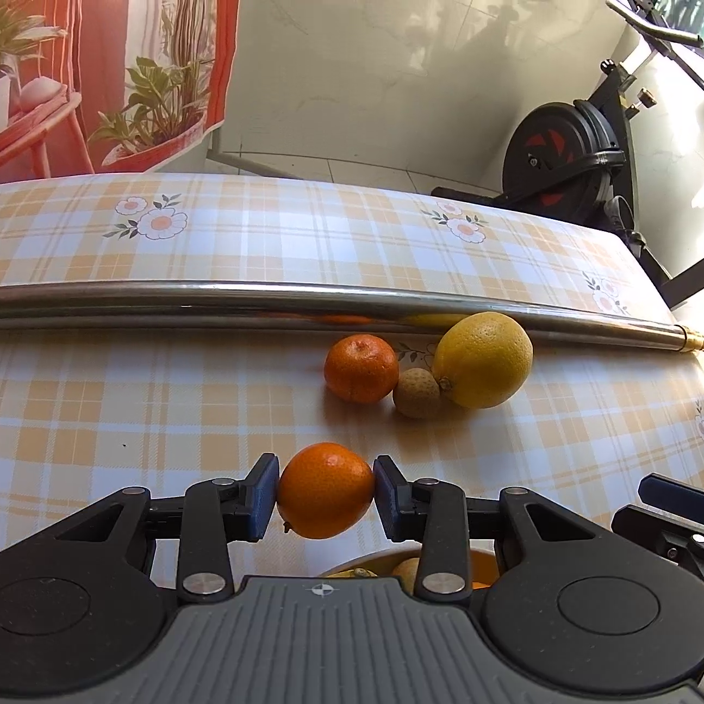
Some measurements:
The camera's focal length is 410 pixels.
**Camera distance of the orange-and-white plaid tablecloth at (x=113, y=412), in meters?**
0.196 meters

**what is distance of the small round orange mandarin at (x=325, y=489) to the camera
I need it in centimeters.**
12.7 centimeters

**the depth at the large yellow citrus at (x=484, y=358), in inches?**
8.2 inches

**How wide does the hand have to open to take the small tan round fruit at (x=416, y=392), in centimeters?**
2.8 centimeters

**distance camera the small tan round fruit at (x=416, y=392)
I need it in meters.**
0.218 meters

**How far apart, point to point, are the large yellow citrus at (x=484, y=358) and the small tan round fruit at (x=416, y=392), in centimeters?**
4.2 centimeters

